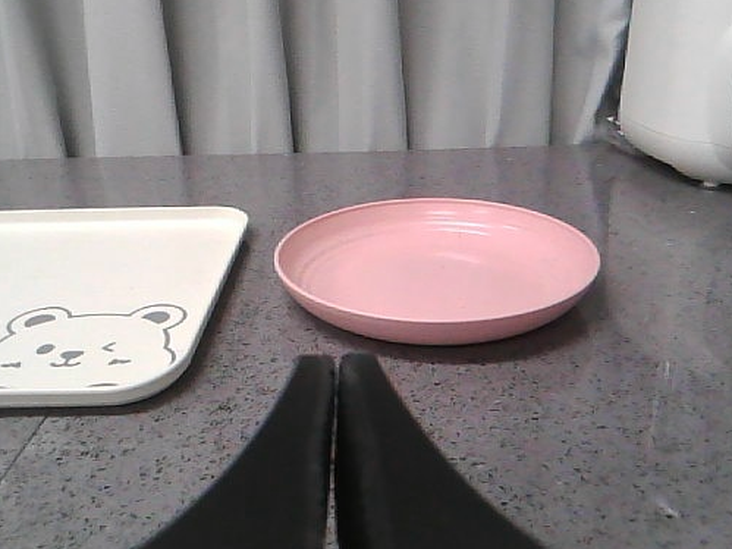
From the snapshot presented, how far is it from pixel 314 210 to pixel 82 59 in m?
0.362

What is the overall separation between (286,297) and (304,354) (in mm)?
72

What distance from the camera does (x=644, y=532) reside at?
0.910ft

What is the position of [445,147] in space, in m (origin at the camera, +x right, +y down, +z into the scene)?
(0.090, -0.144, 0.816)

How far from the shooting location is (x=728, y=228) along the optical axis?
556mm

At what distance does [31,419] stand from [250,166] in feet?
1.493

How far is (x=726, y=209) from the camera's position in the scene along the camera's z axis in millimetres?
593

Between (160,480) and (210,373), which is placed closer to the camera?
(160,480)

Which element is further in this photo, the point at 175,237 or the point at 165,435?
the point at 175,237

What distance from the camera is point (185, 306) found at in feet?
1.460

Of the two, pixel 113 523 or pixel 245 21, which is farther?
pixel 245 21

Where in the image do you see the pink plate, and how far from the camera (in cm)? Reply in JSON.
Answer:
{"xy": [436, 266], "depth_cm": 48.9}

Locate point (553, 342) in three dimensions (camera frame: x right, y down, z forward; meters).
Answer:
(0.102, 0.037, 0.403)

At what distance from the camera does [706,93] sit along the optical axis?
1.945 ft

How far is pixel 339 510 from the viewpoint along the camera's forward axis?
10.6 cm

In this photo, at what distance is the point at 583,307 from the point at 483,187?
0.833 feet

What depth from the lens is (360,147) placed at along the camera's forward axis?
81.1 centimetres

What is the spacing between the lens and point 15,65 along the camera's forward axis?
0.764 meters
